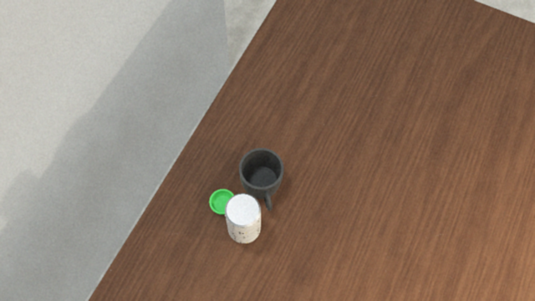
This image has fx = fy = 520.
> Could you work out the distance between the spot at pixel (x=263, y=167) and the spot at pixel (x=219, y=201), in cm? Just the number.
12
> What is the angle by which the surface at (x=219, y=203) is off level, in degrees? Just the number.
2
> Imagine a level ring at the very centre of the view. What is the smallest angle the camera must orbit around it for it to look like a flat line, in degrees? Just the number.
66
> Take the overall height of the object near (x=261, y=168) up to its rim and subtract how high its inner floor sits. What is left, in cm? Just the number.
7
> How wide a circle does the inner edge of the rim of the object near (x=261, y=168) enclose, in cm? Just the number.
8
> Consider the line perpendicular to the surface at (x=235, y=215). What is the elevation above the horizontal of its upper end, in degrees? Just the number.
90
